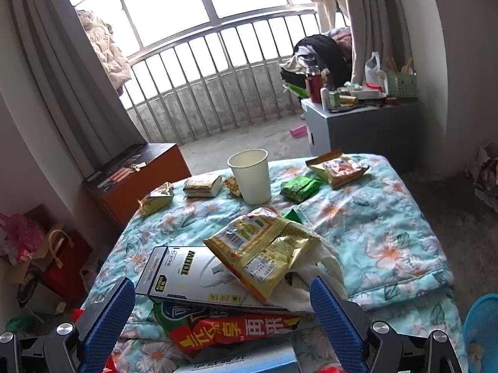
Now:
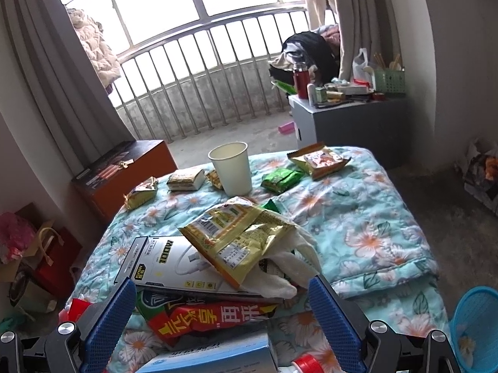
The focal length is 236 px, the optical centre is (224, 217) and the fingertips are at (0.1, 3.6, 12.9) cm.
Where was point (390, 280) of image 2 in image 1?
[410, 292]
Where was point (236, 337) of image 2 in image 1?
[259, 350]
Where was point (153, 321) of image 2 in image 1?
[174, 333]
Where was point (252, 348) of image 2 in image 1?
[279, 363]
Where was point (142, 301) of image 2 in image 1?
[163, 312]
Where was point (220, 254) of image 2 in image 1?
[247, 268]
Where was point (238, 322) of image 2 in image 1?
[262, 335]
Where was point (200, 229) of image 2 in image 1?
[225, 241]
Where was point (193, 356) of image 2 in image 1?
[218, 370]
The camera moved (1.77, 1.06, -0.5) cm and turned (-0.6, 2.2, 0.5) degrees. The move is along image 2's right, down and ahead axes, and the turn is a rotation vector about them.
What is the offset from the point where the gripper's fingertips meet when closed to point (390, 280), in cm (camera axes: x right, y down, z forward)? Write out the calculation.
Same point in image 1: (410, 292)
Lens distortion: too large to triangulate
Estimated depth ≈ 21.8 cm
Right of the camera ≈ 19.4 cm
Down from the camera ≈ 7.3 cm
Offset = (right, down, depth) - fingertips = (19.4, 7.3, 21.8) - (0.1, 3.6, 12.9) = (19.3, 3.7, 8.9) cm
Between the fingers? no
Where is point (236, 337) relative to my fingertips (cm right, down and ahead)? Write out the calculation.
Same point in image 1: (259, 350)
Lens distortion: too large to triangulate
Estimated depth ≈ 22.8 cm
Right of the camera ≈ 1.2 cm
Down from the camera ≈ 12.8 cm
Offset = (right, down, depth) - fingertips = (1.2, 12.8, 22.8) - (0.1, 3.6, 12.9) = (1.1, 9.2, 9.9) cm
Between the fingers? no
